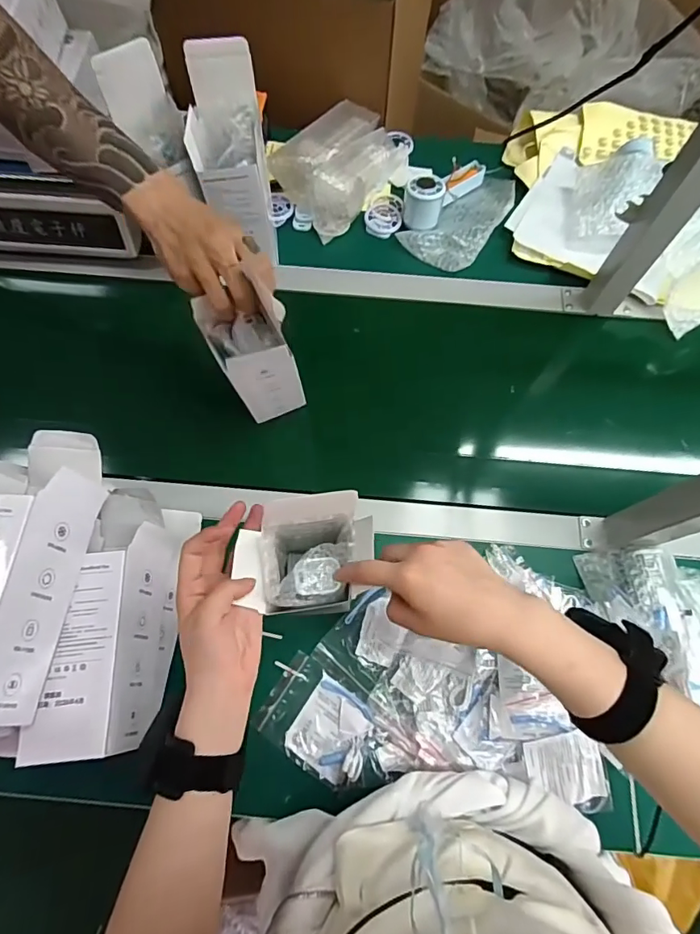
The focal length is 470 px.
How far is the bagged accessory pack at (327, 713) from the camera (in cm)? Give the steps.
Opposite edges: (272, 689), (384, 780)
Physical size ≈ 15.1 cm
Size in the image = √((384 − 272)² + (780 − 689)²) = 144 px
Depth = focal length × physical size / size in the image = 470 × 15.1 / 144 = 49.3 cm
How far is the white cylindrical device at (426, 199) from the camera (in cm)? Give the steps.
Opposite edges: (424, 174), (424, 231)
Physical size ≈ 8.4 cm
Size in the image = 231 − 174 = 57 px
Depth = focal length × physical size / size in the image = 470 × 8.4 / 57 = 69.3 cm
